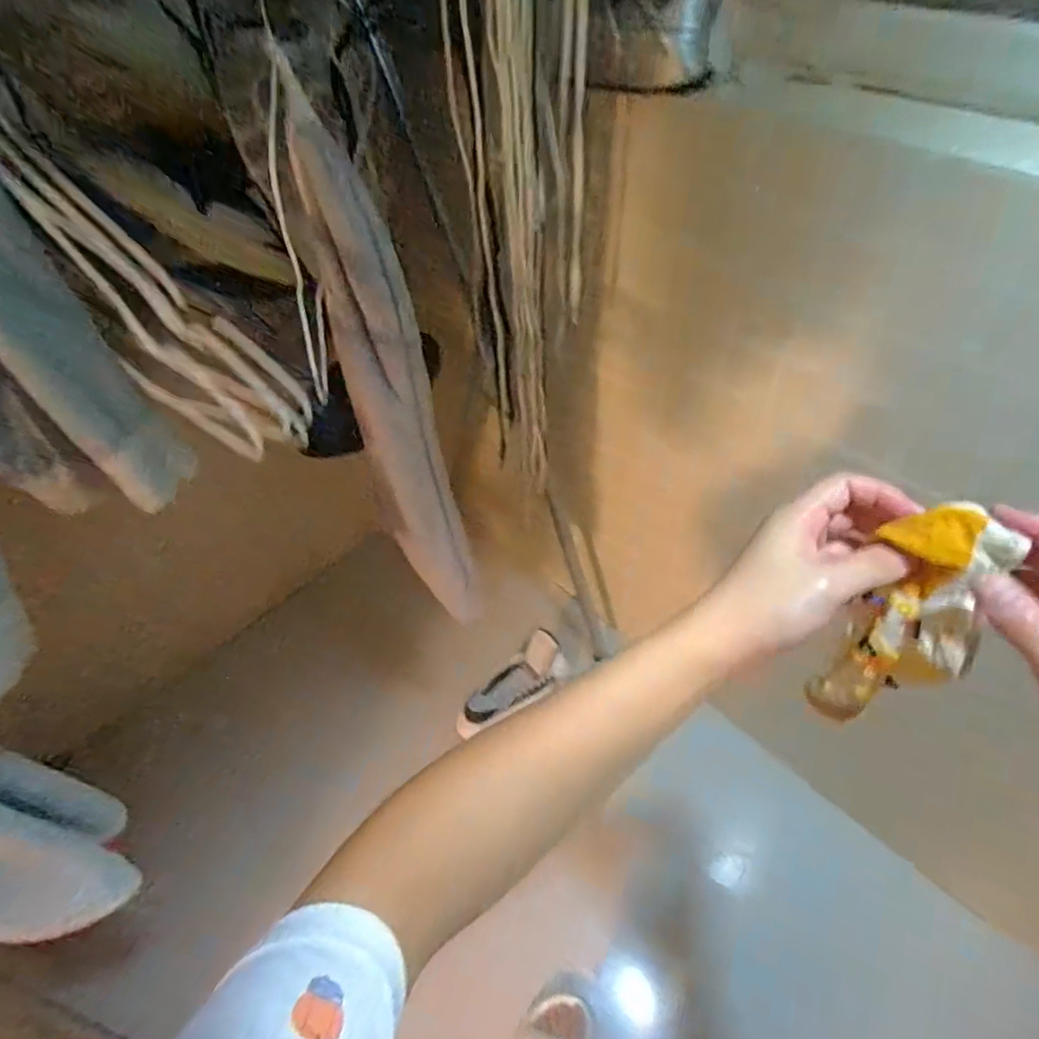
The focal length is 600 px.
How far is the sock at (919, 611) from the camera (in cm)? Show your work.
Edges: (961, 500), (844, 721)
Real size ≈ 13.4 cm
Apparent size = √((961 - 844)² + (721 - 500)²) = 250 px
Distance = focal length · real size / apparent size = 600 · 13.4 / 250 = 32.2 cm
